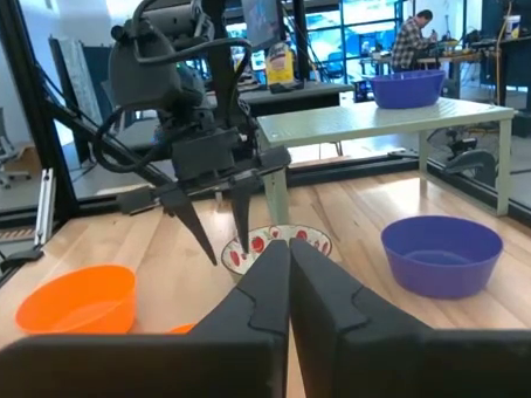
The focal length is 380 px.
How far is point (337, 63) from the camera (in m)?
4.517
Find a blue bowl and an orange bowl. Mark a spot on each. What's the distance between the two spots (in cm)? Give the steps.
Blue bowl: pixel (405, 89), depth ≈ 58.0 cm
Orange bowl: pixel (83, 303), depth ≈ 44.4 cm
Offset in the image plane ≈ 51.7 cm
Depth offset = 58.0 - 44.4 = 13.6 cm
Distance = sqrt(offset in the image plane^2 + depth offset^2) = sqrt(51.7^2 + 13.6^2) = 53.5 cm
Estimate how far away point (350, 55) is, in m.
4.459
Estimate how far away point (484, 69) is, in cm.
389.8
